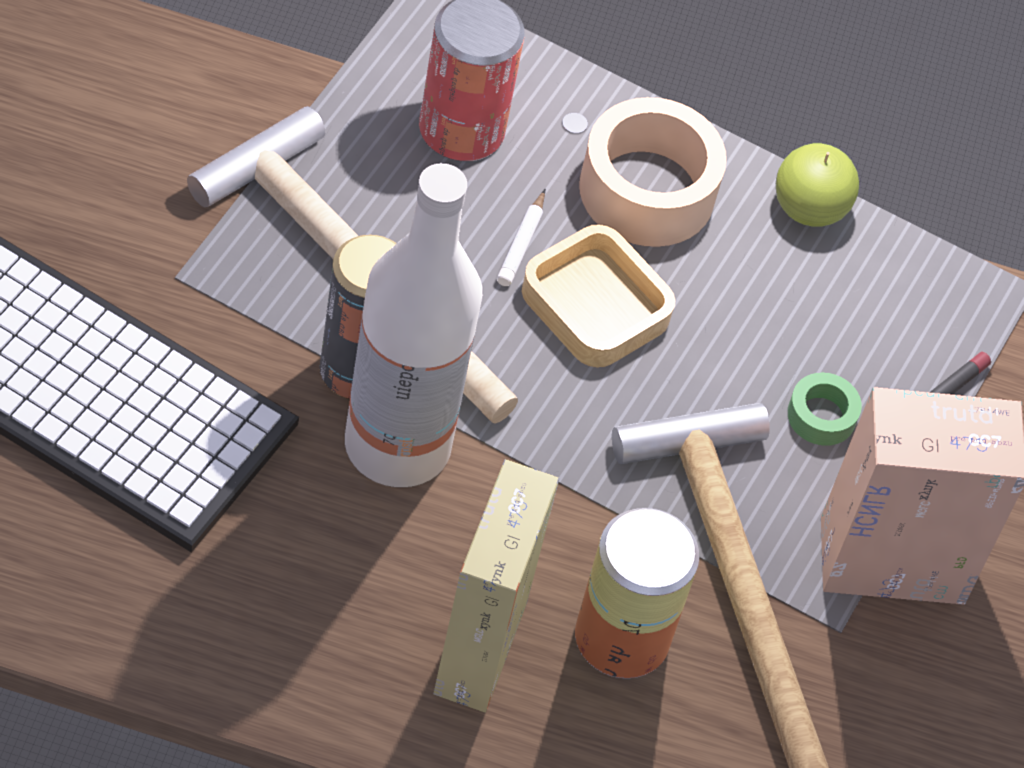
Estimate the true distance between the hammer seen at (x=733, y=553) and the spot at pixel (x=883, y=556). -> approx. 0.10 metres
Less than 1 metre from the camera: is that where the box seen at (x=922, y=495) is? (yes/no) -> no
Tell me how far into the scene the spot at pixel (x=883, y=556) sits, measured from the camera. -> approx. 2.09 metres
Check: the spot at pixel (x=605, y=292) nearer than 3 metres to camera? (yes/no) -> yes
